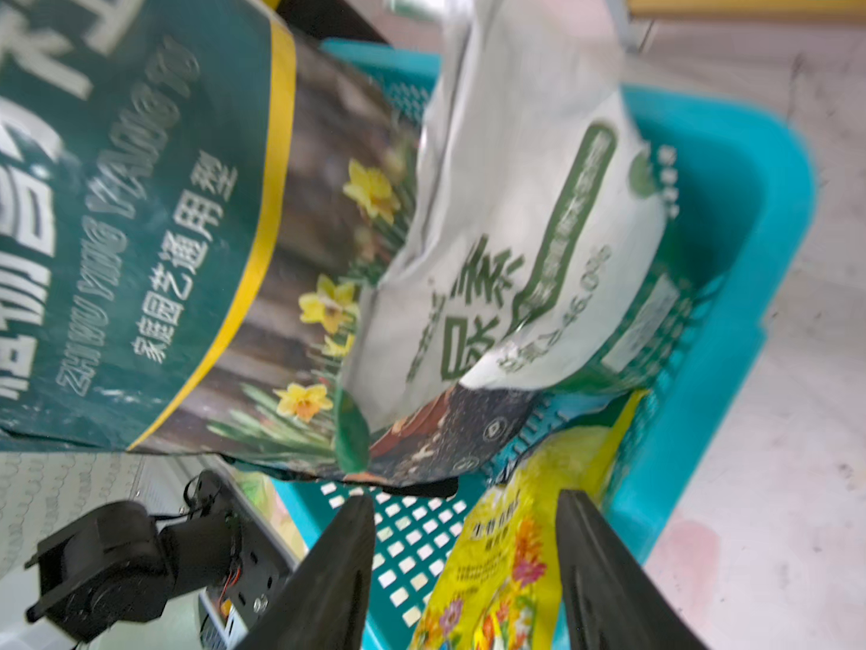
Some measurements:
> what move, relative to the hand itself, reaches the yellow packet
right 1.1 cm, down 5.5 cm, forward 1.1 cm
